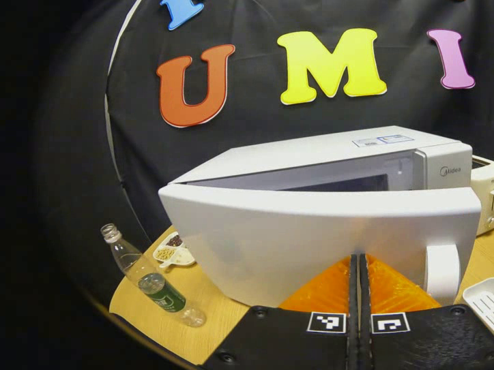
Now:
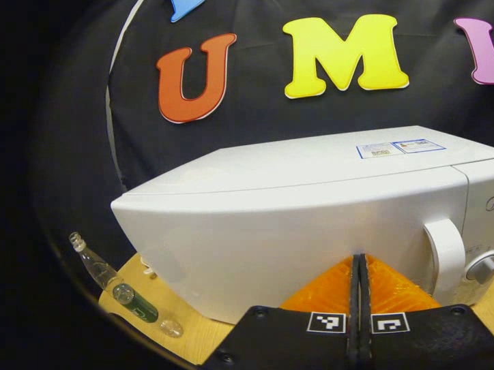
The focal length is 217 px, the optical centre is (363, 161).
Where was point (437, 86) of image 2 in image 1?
[411, 92]
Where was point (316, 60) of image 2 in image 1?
[308, 70]
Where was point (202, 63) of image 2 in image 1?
[203, 71]
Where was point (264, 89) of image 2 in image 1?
[261, 96]
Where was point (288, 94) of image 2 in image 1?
[283, 101]
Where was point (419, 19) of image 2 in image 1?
[397, 31]
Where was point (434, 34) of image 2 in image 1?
[410, 45]
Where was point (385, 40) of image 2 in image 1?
[366, 52]
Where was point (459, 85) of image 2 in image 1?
[430, 90]
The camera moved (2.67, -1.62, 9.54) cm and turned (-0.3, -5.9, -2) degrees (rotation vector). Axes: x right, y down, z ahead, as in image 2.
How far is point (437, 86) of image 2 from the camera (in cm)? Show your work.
In image 1: (411, 92)
Lens distortion: too large to triangulate
Estimated depth ≈ 56.8 cm
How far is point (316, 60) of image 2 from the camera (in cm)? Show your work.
In image 1: (308, 70)
Lens distortion: too large to triangulate
Estimated depth ≈ 51.1 cm
